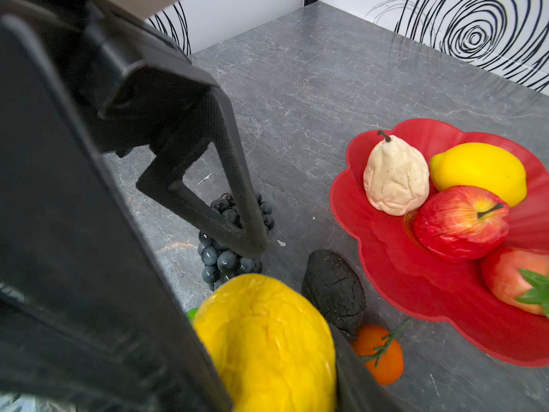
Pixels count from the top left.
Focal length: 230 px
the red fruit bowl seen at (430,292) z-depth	25 cm
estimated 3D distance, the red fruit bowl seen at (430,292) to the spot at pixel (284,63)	46 cm
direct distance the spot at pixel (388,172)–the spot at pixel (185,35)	58 cm
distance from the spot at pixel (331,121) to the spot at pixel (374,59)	21 cm
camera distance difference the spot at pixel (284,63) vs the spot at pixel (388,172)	24 cm
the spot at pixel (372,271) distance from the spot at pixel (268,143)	24 cm
